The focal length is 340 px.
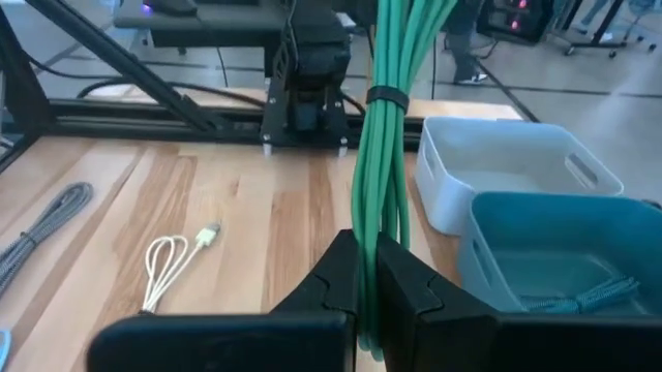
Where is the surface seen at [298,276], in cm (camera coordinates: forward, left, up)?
(32.5, 3.2, -8.6)

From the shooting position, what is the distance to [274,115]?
1.622 ft

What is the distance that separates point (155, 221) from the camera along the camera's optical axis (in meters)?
0.36

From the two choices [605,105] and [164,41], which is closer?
[164,41]

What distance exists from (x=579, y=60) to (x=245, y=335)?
15.415 ft

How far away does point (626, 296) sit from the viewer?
32.2cm

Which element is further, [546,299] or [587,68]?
[587,68]

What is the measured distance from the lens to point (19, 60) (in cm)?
39.5

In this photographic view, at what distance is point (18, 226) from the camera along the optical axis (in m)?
0.34

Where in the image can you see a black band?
(386, 94)

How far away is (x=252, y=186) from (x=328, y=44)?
19.3 cm

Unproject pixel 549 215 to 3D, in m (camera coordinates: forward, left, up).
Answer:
(0.341, -0.222, -0.028)

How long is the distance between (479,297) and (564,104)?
126.03 inches

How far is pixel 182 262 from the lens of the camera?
0.33 metres

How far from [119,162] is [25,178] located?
0.10m

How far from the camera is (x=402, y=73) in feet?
0.33

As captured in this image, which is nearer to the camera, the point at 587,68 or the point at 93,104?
the point at 93,104

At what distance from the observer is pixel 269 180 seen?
429 millimetres
